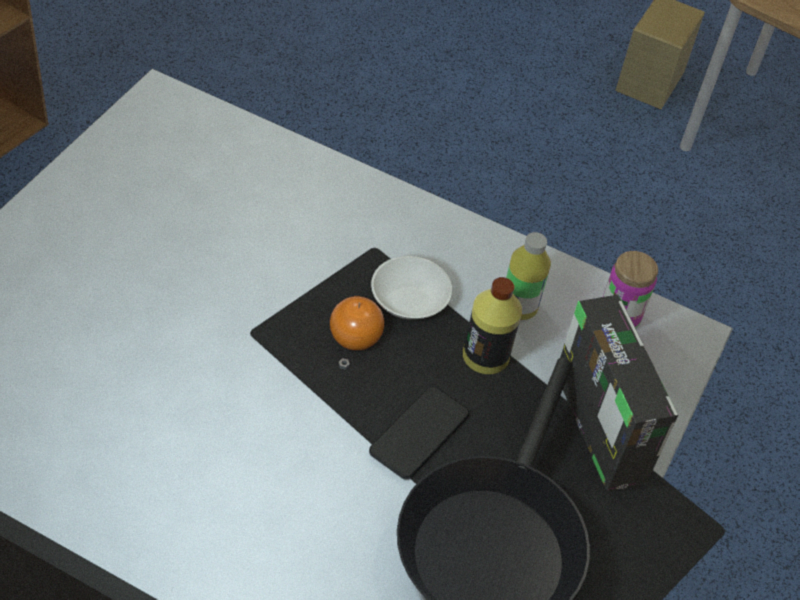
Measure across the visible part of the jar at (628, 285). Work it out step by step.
Real size ≈ 6.3 cm
Endpoints: (609, 278), (651, 294)
Apparent size = sqrt((651 - 609)^2 + (294 - 278)^2) = 45 px
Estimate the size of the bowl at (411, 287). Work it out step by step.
Real size ≈ 11.4 cm
Endpoints: (376, 270), (445, 304)
Apparent size = sqrt((445 - 376)^2 + (304 - 270)^2) = 77 px
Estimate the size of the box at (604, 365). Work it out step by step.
Real size ≈ 24.3 cm
Endpoints: (577, 303), (651, 473)
Apparent size = sqrt((651 - 577)^2 + (473 - 303)^2) = 185 px
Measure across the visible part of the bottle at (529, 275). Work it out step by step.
Real size ≈ 5.3 cm
Endpoints: (508, 270), (545, 280)
Apparent size = sqrt((545 - 508)^2 + (280 - 270)^2) = 38 px
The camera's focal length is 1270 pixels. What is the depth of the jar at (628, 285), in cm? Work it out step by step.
Distance = focal length * real size / apparent size = 1270 * 6.3 / 45 = 177.8 cm
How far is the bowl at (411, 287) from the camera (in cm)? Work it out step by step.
Distance = focal length * real size / apparent size = 1270 * 11.4 / 77 = 188.0 cm
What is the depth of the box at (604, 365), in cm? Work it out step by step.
Distance = focal length * real size / apparent size = 1270 * 24.3 / 185 = 166.8 cm
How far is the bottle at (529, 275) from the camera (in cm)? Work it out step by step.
Distance = focal length * real size / apparent size = 1270 * 5.3 / 38 = 177.1 cm
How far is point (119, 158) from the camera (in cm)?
198.4
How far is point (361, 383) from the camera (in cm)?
175.2
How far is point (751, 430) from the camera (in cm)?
259.8
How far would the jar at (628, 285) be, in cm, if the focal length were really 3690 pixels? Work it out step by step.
Distance = focal length * real size / apparent size = 3690 * 6.3 / 45 = 516.6 cm
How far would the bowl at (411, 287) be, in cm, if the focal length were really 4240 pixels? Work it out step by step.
Distance = focal length * real size / apparent size = 4240 * 11.4 / 77 = 627.7 cm
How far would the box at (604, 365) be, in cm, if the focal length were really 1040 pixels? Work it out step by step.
Distance = focal length * real size / apparent size = 1040 * 24.3 / 185 = 136.6 cm
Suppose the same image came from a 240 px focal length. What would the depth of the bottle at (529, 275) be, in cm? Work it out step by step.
Distance = focal length * real size / apparent size = 240 * 5.3 / 38 = 33.5 cm
